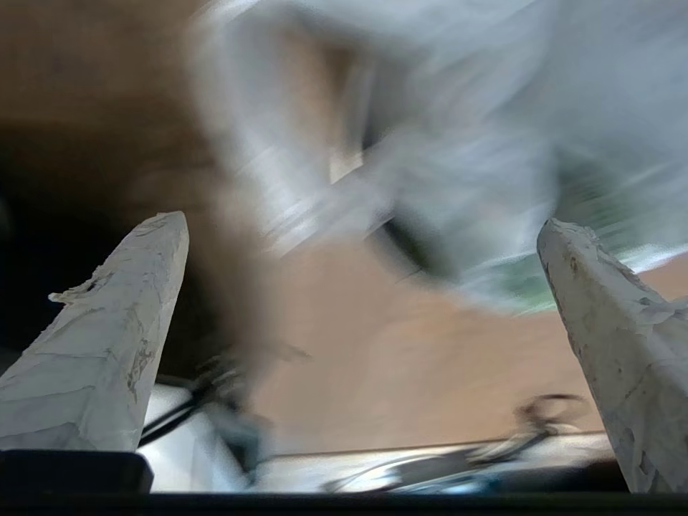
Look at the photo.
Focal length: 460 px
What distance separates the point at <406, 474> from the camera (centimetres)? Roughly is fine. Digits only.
115
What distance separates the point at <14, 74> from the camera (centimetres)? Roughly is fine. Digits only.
40
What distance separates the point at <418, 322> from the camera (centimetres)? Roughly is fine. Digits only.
80
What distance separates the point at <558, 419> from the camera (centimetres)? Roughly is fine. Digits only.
113
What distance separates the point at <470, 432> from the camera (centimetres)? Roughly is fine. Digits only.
110
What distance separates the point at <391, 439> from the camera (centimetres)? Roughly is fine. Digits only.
106
